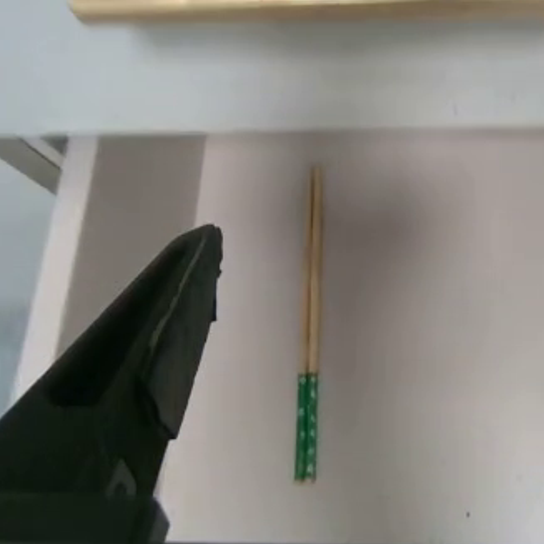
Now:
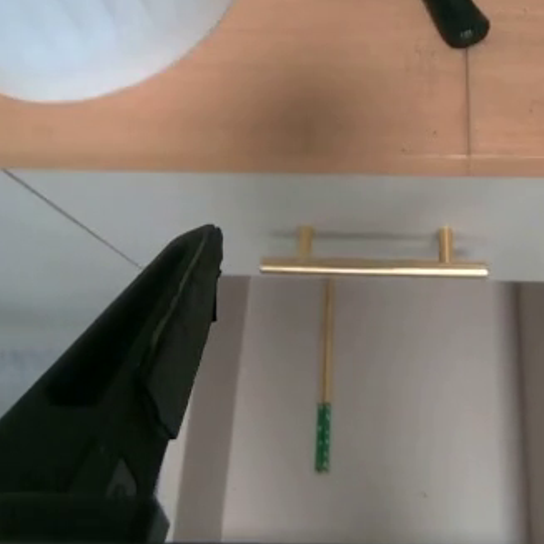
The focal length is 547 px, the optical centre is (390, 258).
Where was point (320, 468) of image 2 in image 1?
[302, 474]
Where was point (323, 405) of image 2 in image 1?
[307, 376]
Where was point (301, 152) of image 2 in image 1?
out of view
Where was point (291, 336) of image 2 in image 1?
[259, 277]
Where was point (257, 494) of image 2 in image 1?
[207, 517]
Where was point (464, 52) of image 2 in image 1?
out of view
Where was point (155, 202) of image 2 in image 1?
out of view
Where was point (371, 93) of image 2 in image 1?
out of view
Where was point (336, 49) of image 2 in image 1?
out of view
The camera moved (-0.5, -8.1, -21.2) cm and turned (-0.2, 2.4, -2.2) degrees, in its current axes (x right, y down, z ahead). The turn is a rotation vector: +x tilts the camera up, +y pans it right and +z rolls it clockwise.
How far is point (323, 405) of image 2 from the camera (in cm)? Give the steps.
Same point in image 1: (307, 376)
Lens distortion: small
With the camera's turn undone = (307, 376) rotated by (0.2, -2.4, 2.2) degrees = (279, 371)
Parallax in x = 279 - 323 = -44 px
Pixels from centre = 279 - 390 = -111 px
Depth = (focal length * move right - pixels from centre * move ahead) / parallax = (547 * (-0.5) - (-111) * (-21.2)) / (-44) = (-273.5 - 2353.2) / (-44) = -2626.7 / (-44) = 59.7 cm
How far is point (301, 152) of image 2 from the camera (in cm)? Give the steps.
Same point in image 1: out of view, so can't triangulate
Depth by eye: about 25.6 cm
